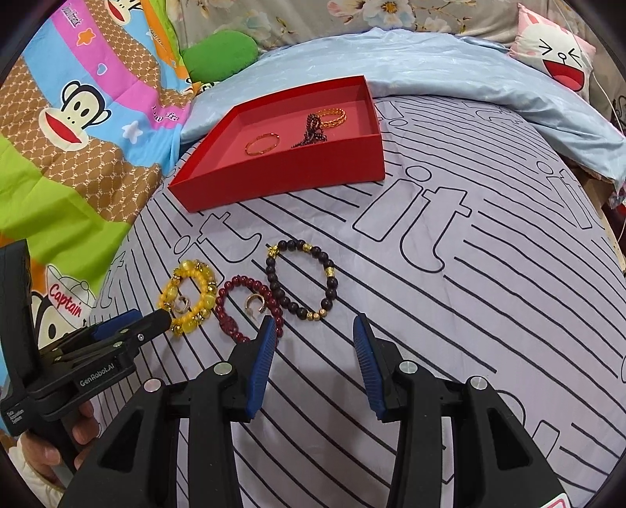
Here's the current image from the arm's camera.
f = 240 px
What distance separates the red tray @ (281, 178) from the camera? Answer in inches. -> 8.7in
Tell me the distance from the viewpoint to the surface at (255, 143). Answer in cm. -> 33.2cm
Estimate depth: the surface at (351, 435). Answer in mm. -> 114mm
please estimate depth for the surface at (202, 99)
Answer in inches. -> 22.1in
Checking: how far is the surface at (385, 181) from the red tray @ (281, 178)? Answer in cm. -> 9.9cm
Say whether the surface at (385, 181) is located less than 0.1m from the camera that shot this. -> no
